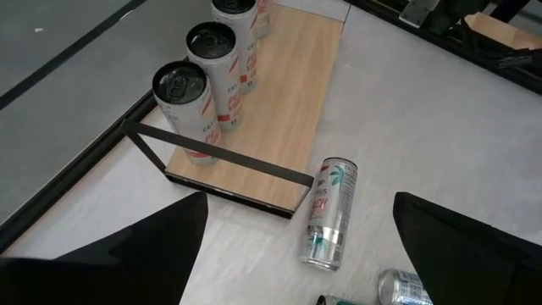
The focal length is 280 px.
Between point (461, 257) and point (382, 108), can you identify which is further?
point (382, 108)

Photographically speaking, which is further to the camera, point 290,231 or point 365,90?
point 365,90

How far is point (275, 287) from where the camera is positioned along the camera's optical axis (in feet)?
1.265

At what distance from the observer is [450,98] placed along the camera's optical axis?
1.797ft

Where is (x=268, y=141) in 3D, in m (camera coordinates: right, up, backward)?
(-0.007, 0.022, -0.430)

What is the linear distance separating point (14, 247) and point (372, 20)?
2.556 feet

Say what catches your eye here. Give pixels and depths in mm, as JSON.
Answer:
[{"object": "silver can", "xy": [329, 212], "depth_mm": 378}]

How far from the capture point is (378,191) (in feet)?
1.496

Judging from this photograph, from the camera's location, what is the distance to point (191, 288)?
0.378 m

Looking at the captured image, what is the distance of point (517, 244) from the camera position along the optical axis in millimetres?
64

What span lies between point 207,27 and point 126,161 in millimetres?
268

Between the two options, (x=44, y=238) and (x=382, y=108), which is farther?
(x=382, y=108)

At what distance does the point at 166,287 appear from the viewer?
76mm

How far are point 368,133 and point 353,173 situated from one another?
4.99 inches

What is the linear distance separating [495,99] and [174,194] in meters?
0.650

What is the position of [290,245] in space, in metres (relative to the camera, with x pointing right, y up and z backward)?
(0.025, -0.136, -0.411)

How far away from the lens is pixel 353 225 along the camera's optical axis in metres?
0.429

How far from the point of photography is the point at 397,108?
1.737ft
